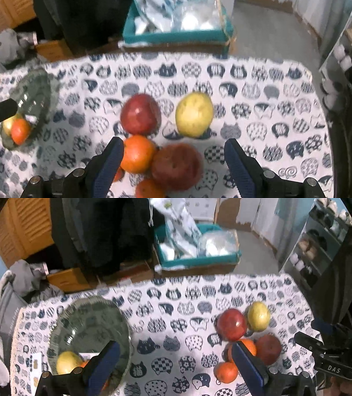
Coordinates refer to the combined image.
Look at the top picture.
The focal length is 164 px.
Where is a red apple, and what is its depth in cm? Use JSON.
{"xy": [140, 113], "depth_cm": 24.6}
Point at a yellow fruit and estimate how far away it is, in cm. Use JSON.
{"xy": [193, 113], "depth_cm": 24.8}
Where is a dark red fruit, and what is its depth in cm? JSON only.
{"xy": [177, 170], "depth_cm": 20.0}
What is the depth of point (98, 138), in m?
0.286
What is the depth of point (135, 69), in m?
0.353
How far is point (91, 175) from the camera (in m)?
0.070
